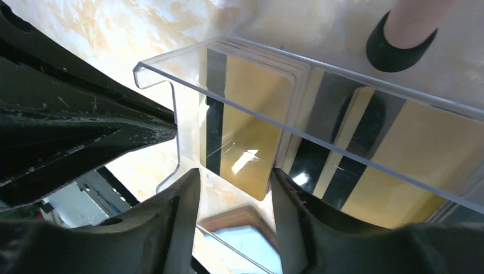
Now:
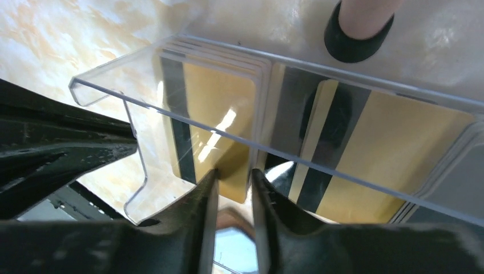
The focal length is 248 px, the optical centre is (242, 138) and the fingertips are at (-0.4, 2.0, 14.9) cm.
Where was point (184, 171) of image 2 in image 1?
[210, 166]
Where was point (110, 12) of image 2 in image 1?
[165, 11]
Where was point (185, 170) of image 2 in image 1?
[211, 166]
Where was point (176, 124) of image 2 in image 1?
[211, 119]
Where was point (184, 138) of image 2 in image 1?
[218, 134]
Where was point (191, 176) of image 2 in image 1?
[216, 171]
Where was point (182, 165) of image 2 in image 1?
[210, 160]
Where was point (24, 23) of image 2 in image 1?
[87, 16]
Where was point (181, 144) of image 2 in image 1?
[214, 139]
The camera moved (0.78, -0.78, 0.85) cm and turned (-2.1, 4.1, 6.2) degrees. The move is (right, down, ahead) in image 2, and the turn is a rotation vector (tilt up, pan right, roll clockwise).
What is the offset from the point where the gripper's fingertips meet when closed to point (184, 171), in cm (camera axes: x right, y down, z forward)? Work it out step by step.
Match in image 1: (210, 166)
Lens distortion: small, but there's too little parallax to triangulate reliably
Depth by eye ≈ 16.3 cm
Right of the camera = (x - centre x) * depth / focal length = (184 - 242) * 16.3 / 248 = -3.8 cm
Down from the camera = (y - centre y) * depth / focal length = (171 - 138) * 16.3 / 248 = 2.2 cm
Offset = (right, down, depth) - fingertips = (-3.8, 2.2, 16.3) - (-0.4, 2.0, 14.9) = (-3.4, 0.2, 1.4) cm
Between the fingers? maybe
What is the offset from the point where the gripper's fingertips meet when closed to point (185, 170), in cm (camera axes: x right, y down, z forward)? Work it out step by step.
Match in image 1: (211, 166)
Lens distortion: too large to triangulate
Depth by eye ≈ 16.2 cm
Right of the camera = (x - centre x) * depth / focal length = (185 - 242) * 16.2 / 248 = -3.7 cm
Down from the camera = (y - centre y) * depth / focal length = (170 - 138) * 16.2 / 248 = 2.1 cm
Offset = (right, down, depth) - fingertips = (-3.7, 2.1, 16.2) - (-0.4, 2.0, 14.9) = (-3.3, 0.1, 1.3) cm
Between the fingers? maybe
